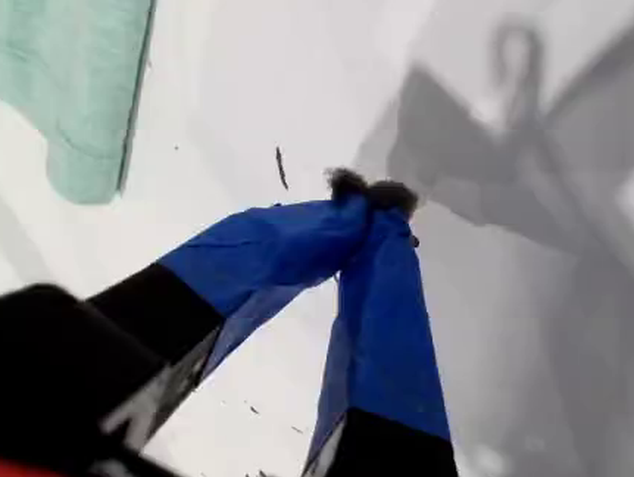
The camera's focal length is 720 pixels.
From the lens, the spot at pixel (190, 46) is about 20.6 cm away.
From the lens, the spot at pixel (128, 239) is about 26.4 cm away.
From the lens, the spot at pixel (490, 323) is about 15.4 cm away.
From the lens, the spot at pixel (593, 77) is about 12.4 cm away.
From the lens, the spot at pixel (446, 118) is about 14.9 cm away.
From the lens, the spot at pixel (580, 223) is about 13.3 cm away.
